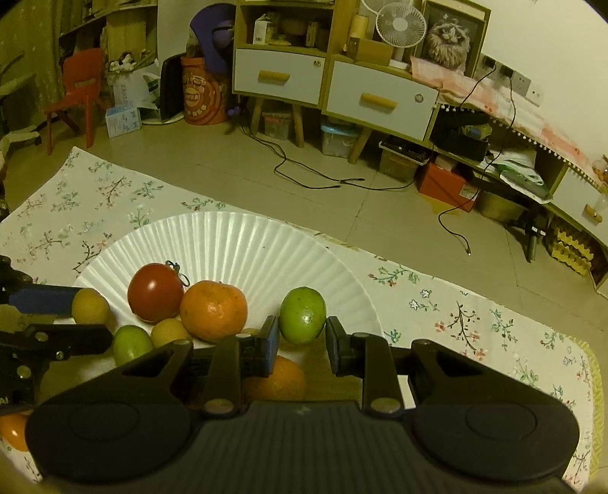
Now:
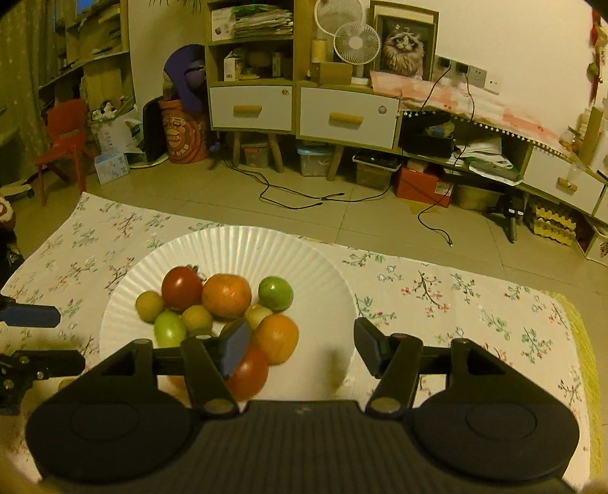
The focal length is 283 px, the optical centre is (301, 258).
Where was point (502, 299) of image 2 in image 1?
[538, 347]
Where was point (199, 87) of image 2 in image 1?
[226, 48]
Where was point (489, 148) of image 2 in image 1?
[523, 160]
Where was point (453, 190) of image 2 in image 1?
[478, 196]
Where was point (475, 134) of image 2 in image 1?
[510, 142]
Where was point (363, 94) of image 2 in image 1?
[401, 78]
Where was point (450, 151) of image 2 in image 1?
[482, 154]
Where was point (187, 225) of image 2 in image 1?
[181, 199]
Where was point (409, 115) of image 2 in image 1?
[446, 109]
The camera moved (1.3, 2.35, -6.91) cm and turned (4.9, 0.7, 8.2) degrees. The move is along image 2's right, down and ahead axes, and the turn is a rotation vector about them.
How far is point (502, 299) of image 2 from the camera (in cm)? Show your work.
Same point in image 1: (538, 347)
Lens distortion: too large to triangulate
Estimated depth ≈ 26.0 cm
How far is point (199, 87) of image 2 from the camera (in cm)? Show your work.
Same point in image 1: (226, 48)
Lens distortion: too large to triangulate
Estimated depth ≈ 104.2 cm
